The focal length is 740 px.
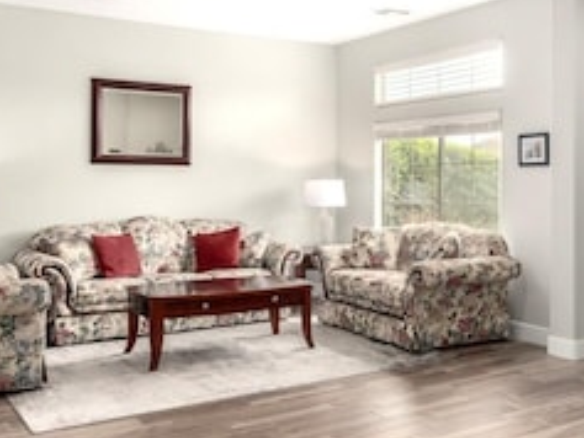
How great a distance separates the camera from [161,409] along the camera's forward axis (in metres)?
4.26

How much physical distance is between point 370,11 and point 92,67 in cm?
256

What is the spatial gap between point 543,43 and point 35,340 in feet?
13.6

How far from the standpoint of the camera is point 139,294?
5.32 m

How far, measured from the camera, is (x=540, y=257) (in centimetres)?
554

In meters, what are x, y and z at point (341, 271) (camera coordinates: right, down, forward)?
(0.45, 0.45, 6.36)

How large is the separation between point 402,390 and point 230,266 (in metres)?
2.76

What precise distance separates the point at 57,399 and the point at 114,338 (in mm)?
1646

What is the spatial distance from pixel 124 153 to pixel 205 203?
92cm

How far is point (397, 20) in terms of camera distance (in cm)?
677

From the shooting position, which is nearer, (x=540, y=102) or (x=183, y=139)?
(x=540, y=102)

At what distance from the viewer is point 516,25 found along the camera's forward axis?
576 cm

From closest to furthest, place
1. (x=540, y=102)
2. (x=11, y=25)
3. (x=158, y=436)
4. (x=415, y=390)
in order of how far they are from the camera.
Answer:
1. (x=158, y=436)
2. (x=415, y=390)
3. (x=540, y=102)
4. (x=11, y=25)

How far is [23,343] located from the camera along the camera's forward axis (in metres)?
4.63

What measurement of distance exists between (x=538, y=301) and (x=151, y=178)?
3742 millimetres

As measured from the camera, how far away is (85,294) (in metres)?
5.93

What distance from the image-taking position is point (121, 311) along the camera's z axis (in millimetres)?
6079

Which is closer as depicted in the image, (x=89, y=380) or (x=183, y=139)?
(x=89, y=380)

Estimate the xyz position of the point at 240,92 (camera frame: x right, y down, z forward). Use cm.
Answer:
(-49, -129, 752)

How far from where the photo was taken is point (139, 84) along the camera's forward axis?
6991mm

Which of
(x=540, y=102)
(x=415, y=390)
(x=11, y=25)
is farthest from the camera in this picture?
(x=11, y=25)

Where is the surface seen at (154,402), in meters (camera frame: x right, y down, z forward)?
(-0.77, 1.05, 4.40)

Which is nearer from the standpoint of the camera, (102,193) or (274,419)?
(274,419)
